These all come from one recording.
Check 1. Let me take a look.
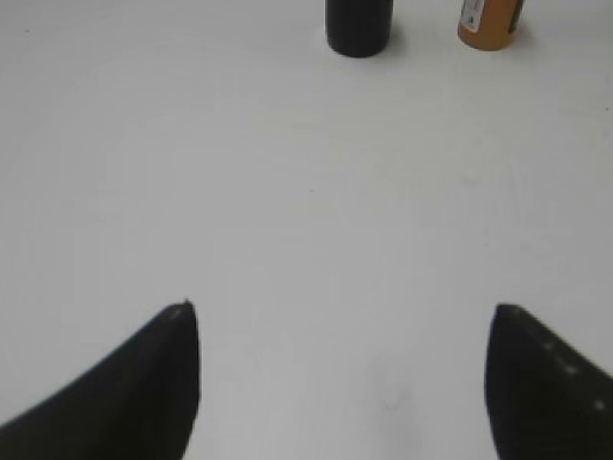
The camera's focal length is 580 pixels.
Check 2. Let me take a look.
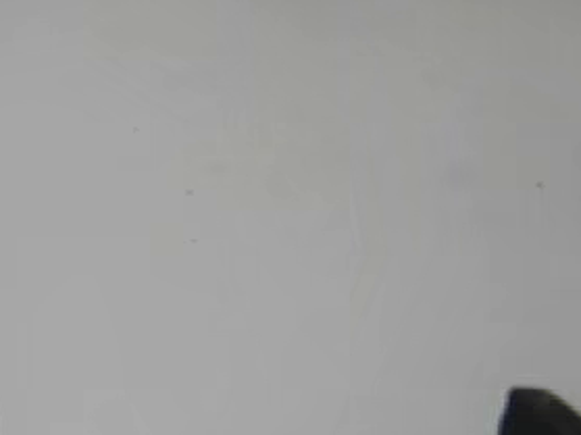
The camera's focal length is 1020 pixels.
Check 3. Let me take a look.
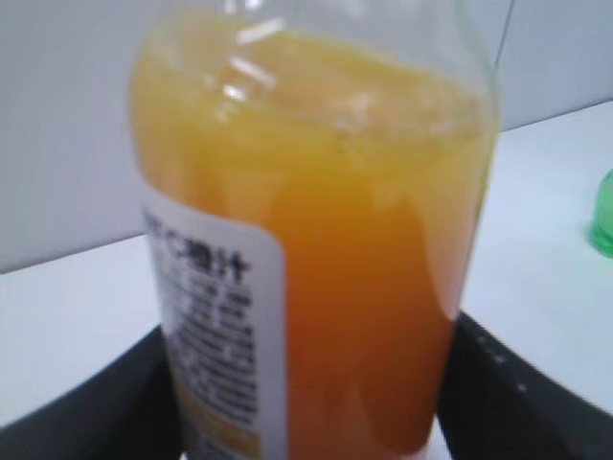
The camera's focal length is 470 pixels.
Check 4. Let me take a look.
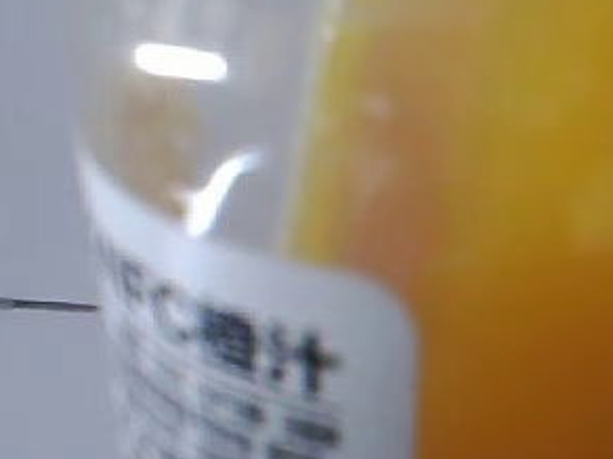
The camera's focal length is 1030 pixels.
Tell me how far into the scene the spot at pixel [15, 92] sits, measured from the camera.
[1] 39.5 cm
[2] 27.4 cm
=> 1
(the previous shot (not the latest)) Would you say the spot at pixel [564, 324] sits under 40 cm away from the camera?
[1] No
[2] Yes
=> 2
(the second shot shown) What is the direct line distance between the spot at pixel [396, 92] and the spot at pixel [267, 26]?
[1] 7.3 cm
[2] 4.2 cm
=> 1
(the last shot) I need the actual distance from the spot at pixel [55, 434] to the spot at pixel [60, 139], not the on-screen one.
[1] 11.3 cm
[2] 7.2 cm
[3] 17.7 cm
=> 1
